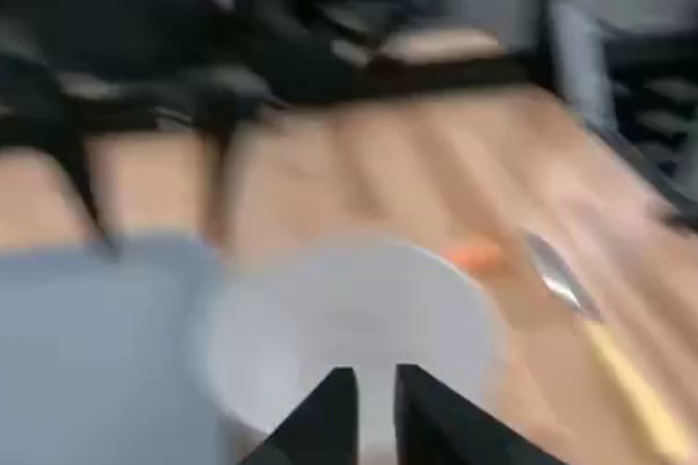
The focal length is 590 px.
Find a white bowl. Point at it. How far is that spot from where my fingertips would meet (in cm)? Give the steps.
Where the fingertips would meet: at (381, 393), depth ~ 11.0 cm
White bowl: at (365, 305), depth ~ 36.9 cm
Ahead = object depth - fingertip depth = 36.9 - 11.0 = 25.9 cm
Right of the fingertips ~ 1.4 cm
Down from the fingertips ~ -1.0 cm
Total distance = sqrt(ahead**2 + right**2 + down**2) = sqrt(25.9**2 + 1.4**2 + (-1.0)**2) = 26.0 cm
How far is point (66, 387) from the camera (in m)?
0.378
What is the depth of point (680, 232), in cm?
46.2
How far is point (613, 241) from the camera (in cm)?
46.0
